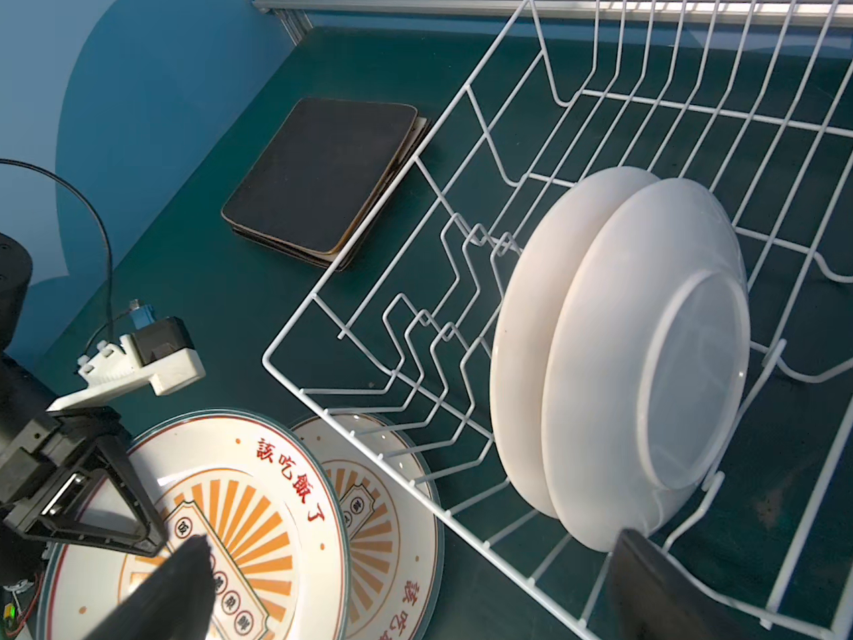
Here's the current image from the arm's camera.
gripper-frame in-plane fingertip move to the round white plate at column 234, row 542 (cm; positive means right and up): (-11.0, -18.7)
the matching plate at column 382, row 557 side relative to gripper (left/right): left
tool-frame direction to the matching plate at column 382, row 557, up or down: down
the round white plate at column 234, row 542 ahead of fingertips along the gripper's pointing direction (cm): 14.0
